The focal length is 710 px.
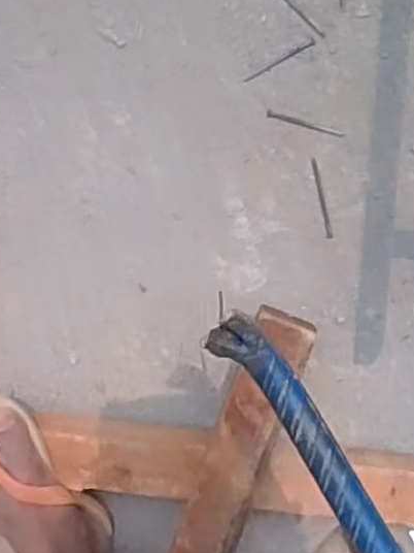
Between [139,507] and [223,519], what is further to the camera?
[139,507]

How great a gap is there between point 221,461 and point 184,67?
367mm

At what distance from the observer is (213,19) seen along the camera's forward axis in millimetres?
661

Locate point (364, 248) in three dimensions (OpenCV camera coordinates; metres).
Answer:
(0.153, -0.028, 0.681)

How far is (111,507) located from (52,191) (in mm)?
330

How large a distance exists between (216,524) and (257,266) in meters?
0.24

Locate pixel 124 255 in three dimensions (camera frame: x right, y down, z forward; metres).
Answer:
(-0.083, -0.022, 0.719)

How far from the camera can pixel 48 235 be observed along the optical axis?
72.7cm

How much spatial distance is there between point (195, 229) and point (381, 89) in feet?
0.74

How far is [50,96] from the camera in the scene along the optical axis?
2.281 ft

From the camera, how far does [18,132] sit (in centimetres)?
70.8

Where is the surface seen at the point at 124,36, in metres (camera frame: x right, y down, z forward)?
(-0.080, -0.232, 0.673)

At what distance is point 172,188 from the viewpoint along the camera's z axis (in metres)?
0.70

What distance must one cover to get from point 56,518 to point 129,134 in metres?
0.36

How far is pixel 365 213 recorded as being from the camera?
0.67 metres

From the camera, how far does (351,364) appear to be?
0.70m

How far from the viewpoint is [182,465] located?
0.68 metres

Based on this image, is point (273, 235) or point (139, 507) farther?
point (139, 507)

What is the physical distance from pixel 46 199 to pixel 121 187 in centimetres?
7.7

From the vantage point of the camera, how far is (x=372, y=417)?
0.71 m
